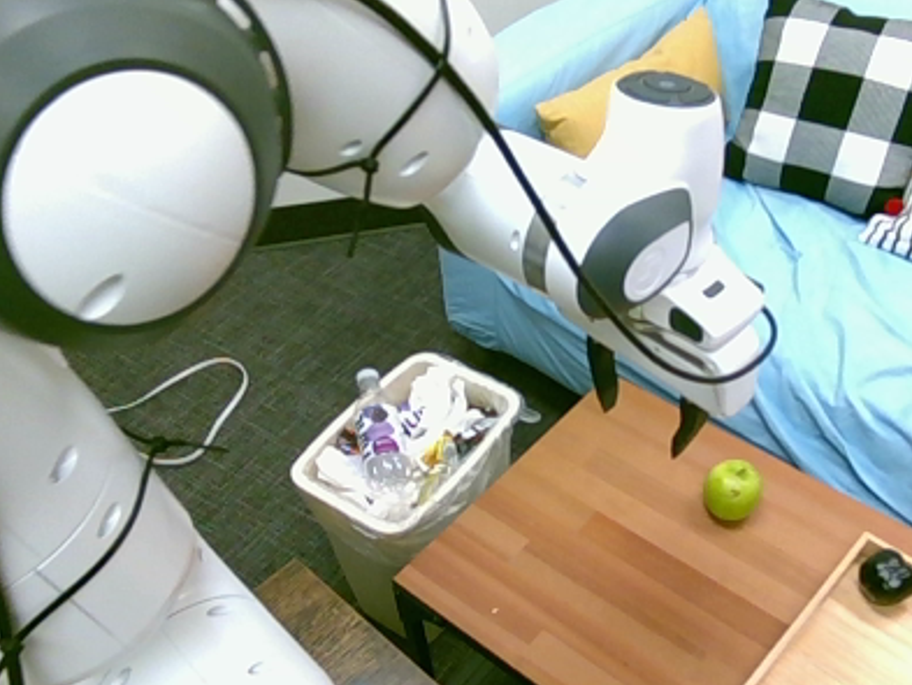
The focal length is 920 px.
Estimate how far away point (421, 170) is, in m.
0.423
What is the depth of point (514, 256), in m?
0.635
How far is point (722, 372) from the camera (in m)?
0.719
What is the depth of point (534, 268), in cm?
62.7
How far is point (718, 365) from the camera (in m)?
0.716
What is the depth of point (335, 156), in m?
0.413
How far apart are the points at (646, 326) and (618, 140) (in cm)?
20.0
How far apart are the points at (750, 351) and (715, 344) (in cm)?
3.8
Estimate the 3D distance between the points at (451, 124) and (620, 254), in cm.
20.8
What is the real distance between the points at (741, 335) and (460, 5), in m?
0.389
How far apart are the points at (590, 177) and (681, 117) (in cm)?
7.4
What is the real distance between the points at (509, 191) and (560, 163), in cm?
3.9
